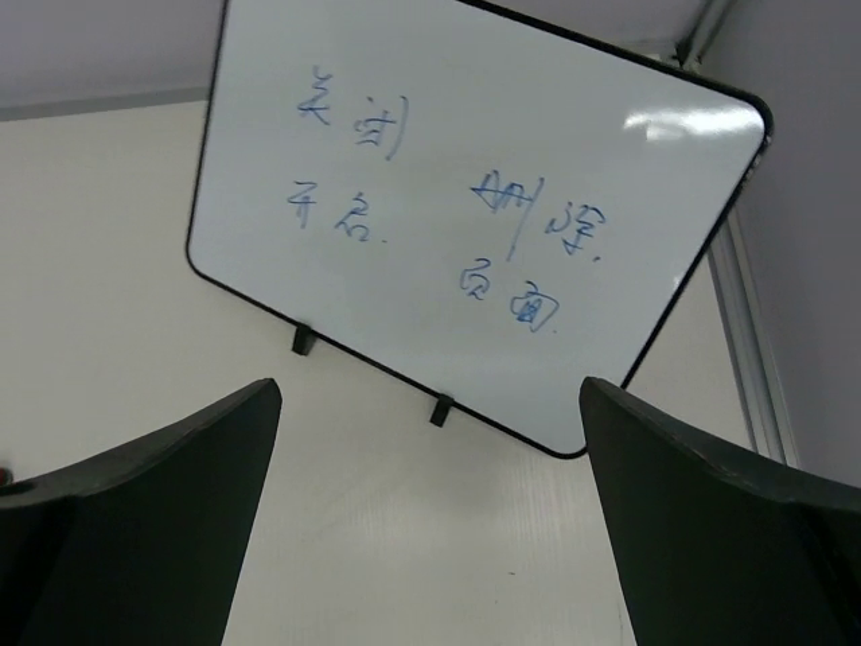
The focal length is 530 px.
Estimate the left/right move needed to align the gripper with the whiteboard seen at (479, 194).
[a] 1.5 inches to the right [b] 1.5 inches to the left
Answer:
a
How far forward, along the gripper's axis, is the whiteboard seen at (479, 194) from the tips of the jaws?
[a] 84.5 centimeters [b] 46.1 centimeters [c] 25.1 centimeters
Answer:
c
